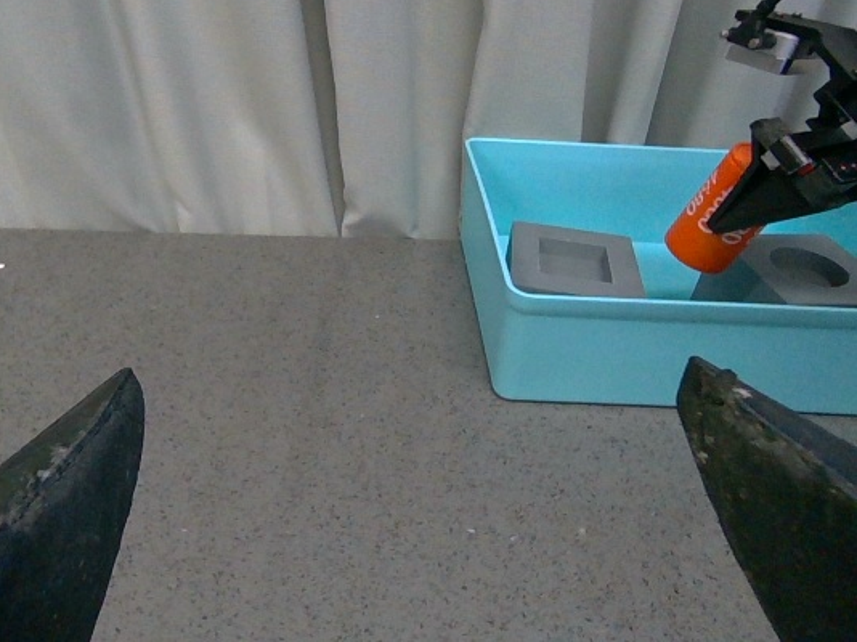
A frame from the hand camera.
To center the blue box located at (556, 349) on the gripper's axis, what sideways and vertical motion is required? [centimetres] right 13.0, then down 19.0
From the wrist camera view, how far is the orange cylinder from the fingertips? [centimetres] 41.5
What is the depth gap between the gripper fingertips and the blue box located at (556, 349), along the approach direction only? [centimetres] 25.8
